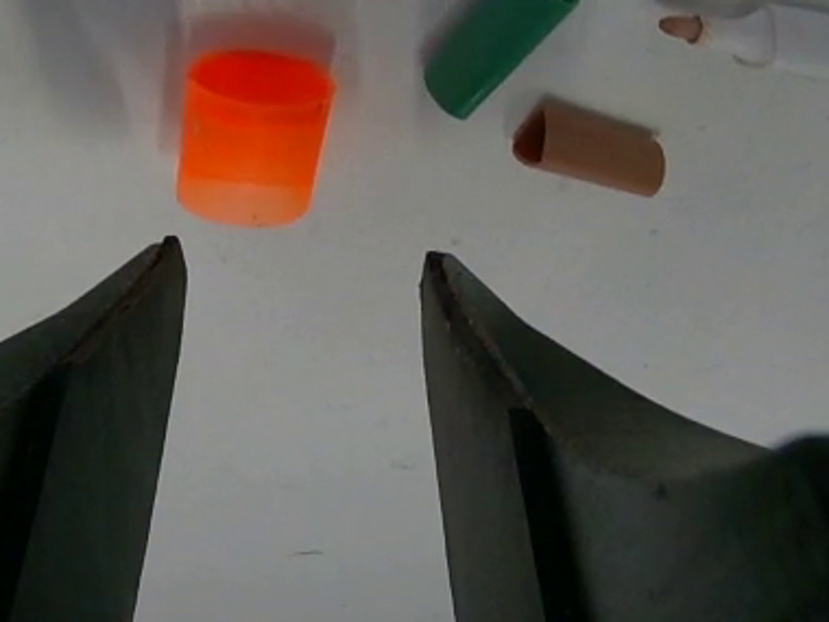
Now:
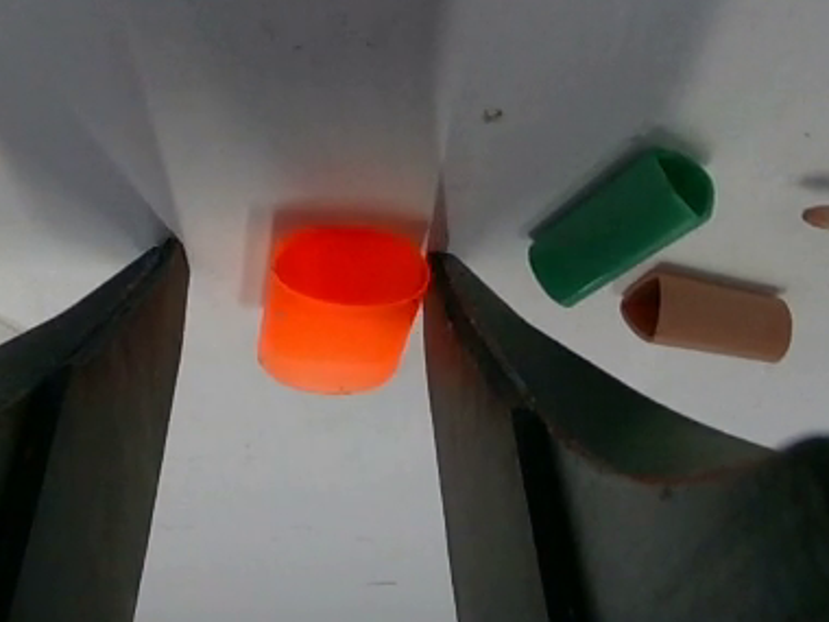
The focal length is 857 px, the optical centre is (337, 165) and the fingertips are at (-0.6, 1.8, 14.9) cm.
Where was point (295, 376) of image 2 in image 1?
[209, 204]
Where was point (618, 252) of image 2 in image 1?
[499, 60]
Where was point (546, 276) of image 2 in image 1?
[438, 89]
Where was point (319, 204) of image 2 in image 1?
[232, 17]
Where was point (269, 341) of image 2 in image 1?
[184, 167]
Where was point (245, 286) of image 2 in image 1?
[164, 122]
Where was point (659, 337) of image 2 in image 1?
[545, 162]
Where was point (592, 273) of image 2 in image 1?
[478, 84]
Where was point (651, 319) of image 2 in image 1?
[537, 147]
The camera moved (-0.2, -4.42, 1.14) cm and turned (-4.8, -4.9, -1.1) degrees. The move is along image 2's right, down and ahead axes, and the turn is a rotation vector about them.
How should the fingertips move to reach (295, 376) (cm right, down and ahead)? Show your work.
Same point in image 1: (209, 204)
Lens distortion: small
With the camera's turn undone = (209, 204) rotated by (4.8, 4.9, 1.1) degrees = (283, 130)
Shift in y = 130 − 376 = -246 px
Pixels from centre = 130 − 165 = -35 px
Depth = (focal length × move down − pixels from centre × move ahead) / shift = (857 × (-4.42) − (-35) × 1.14) / (-246) = (-3787.94 − (-39.9)) / (-246) = -3748.04 / (-246) = 15.2 cm
Right of the camera = (x − centre x) × depth / focal length = (295 − 337) × 15.2 / 857 = -0.7 cm
Down from the camera = (y − centre y) × depth / focal length = (376 − 165) × 15.2 / 857 = 3.7 cm
From the fingertips = (right, down, depth) − fingertips = (-0.7, 3.7, 15.2) − (-0.6, 1.8, 14.9) = (-0.1, 1.9, 0.3) cm
If I closed now, would that point be between the fingertips? maybe
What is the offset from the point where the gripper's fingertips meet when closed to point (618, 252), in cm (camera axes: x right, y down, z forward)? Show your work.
Same point in image 1: (499, 60)
Lens distortion: small
With the camera's turn undone = (499, 60) rotated by (4.8, 4.9, 1.1) degrees = (582, -13)
Shift in y = -13 − 252 = -265 px
Pixels from centre = -13 − 165 = -178 px
Depth = (focal length × move down − pixels from centre × move ahead) / shift = (857 × (-4.42) − (-178) × 1.14) / (-265) = (-3787.94 − (-202.92)) / (-265) = -3585.02 / (-265) = 13.5 cm
Right of the camera = (x − centre x) × depth / focal length = (618 − 337) × 13.5 / 857 = 4.4 cm
Down from the camera = (y − centre y) × depth / focal length = (252 − 165) × 13.5 / 857 = 1.4 cm
From the fingertips = (right, down, depth) − fingertips = (4.4, 1.4, 13.5) − (-0.6, 1.8, 14.9) = (5.0, -0.4, -1.4) cm
If I closed now, would that point be between the fingertips? no
